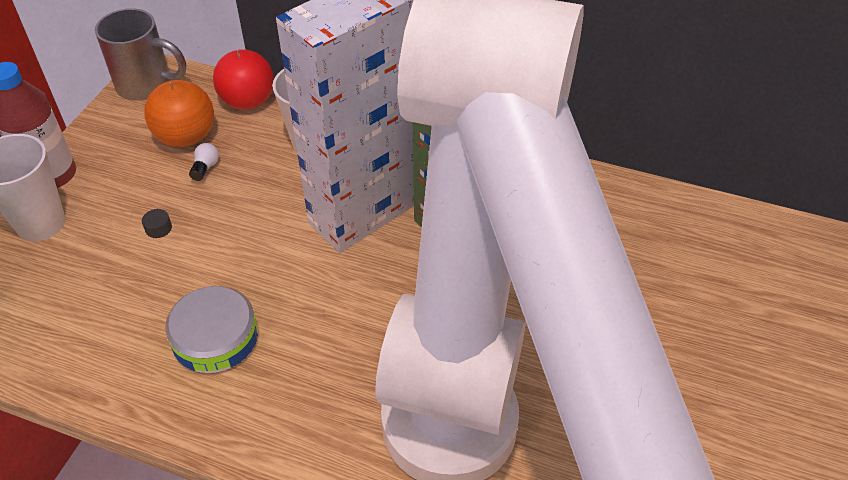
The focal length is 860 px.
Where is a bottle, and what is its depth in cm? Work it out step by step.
Position in the image: (33, 120)
Edge pixels: (7, 134), (53, 114)
Size in the image = sqrt((53 - 7)**2 + (134 - 114)**2) = 50 px
Physical size ~ 5.1 cm
Depth = focal length * physical size / size in the image = 860 * 5.1 / 50 = 87.7 cm
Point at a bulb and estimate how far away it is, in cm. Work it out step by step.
Position in the image: (203, 160)
Edge pixels: (189, 174), (214, 146)
Size in the image = sqrt((214 - 189)**2 + (174 - 146)**2) = 38 px
Physical size ~ 4.5 cm
Depth = focal length * physical size / size in the image = 860 * 4.5 / 38 = 101.8 cm
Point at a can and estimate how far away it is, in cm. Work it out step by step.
Position in the image: (212, 329)
Edge pixels: (170, 343), (254, 315)
Size in the image = sqrt((254 - 170)**2 + (343 - 315)**2) = 89 px
Physical size ~ 8.2 cm
Depth = focal length * physical size / size in the image = 860 * 8.2 / 89 = 79.2 cm
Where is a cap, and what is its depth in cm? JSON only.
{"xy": [156, 223], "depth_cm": 93.5}
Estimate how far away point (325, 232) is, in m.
0.93
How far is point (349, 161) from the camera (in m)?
0.84
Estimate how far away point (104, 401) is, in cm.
81.3
